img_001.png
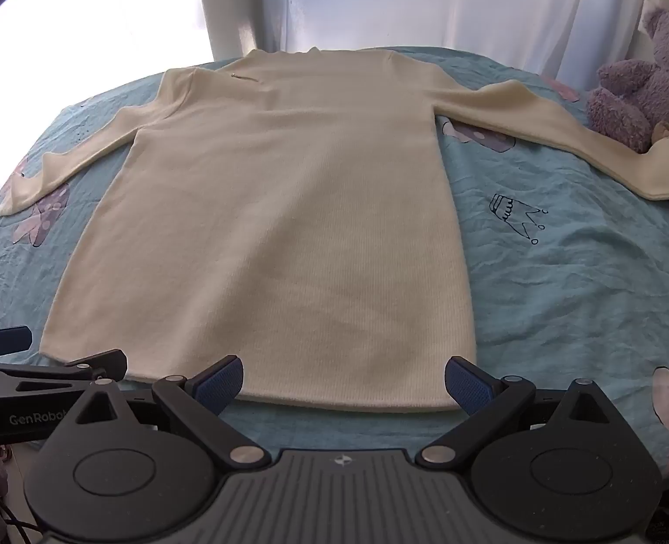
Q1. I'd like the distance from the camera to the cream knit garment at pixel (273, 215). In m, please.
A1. 0.265

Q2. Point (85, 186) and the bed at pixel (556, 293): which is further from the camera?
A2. point (85, 186)

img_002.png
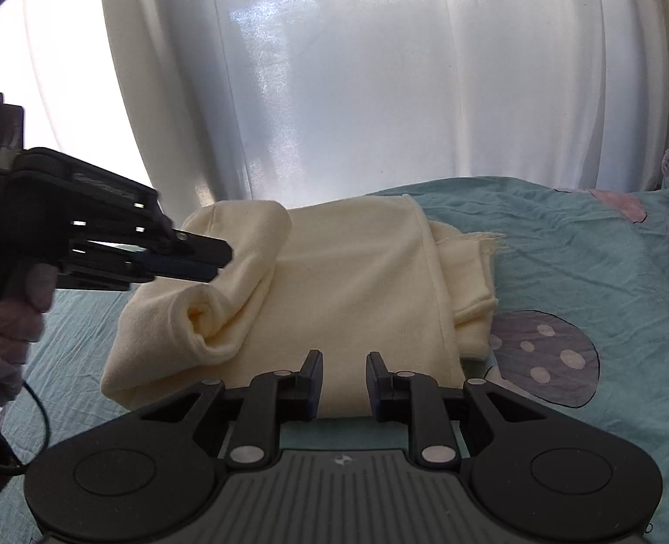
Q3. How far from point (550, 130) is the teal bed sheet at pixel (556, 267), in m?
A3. 0.300

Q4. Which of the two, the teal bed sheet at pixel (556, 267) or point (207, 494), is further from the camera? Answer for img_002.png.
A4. teal bed sheet at pixel (556, 267)

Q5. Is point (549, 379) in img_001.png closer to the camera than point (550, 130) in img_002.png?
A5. Yes.

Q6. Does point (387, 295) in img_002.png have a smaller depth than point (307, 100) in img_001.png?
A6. Yes.

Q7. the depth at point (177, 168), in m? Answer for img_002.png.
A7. 0.448

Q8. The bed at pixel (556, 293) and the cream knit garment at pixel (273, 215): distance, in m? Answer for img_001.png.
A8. 0.240

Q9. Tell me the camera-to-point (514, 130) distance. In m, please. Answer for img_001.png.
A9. 0.318

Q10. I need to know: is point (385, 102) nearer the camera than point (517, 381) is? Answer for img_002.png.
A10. No.

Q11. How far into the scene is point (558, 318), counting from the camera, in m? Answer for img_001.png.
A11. 0.203

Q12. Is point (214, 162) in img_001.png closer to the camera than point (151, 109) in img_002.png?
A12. Yes.

